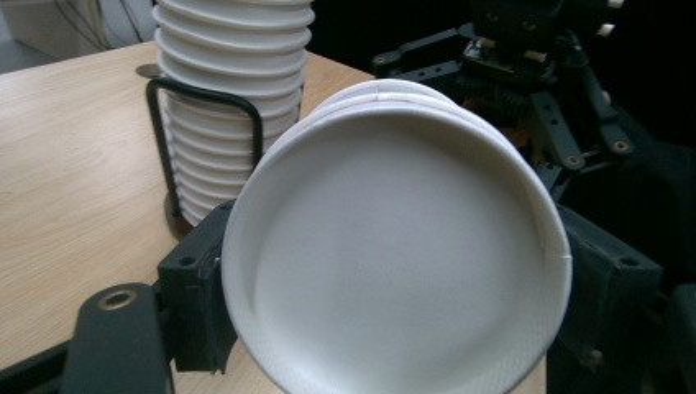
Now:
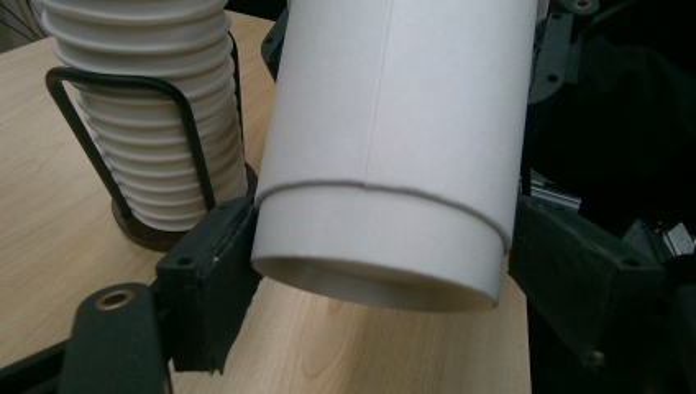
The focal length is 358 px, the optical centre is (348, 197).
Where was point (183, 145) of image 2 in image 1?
[247, 157]
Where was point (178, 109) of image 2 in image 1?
[252, 125]
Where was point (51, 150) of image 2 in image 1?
[115, 146]
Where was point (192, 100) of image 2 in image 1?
[265, 120]
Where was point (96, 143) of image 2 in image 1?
[169, 145]
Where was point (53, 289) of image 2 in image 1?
[102, 272]
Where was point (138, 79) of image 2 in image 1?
[225, 96]
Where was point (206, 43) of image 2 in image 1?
[286, 73]
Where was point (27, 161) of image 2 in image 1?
[93, 153]
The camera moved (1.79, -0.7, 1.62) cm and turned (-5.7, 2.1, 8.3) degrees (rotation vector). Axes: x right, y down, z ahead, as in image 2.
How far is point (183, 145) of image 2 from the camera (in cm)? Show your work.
In image 1: (247, 157)
Lens distortion: small
Corrected for the turn = (247, 157) rotated by (5.7, -2.1, -8.3) degrees = (224, 136)
Disparity in x = 224 - 183 = 41 px
Pixels from centre = 224 - 348 = -124 px
Depth = (focal length × move right - pixels from centre × move ahead) / disparity = (358 × 1.79 - (-124) × 1.62) / 41 = (640.82 - (-200.88)) / 41 = 841.7 / 41 = 20.5 cm
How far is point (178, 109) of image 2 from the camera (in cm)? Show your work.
In image 1: (252, 125)
Lens distortion: small
Corrected for the turn = (252, 125) rotated by (5.7, -2.1, -8.3) degrees = (223, 102)
Disparity in x = 223 - 178 = 45 px
Pixels from centre = 223 - 348 = -125 px
Depth = (focal length × move right - pixels from centre × move ahead) / disparity = (358 × 1.79 - (-125) × 1.62) / 45 = (640.82 - (-202.5)) / 45 = 843.32 / 45 = 18.7 cm
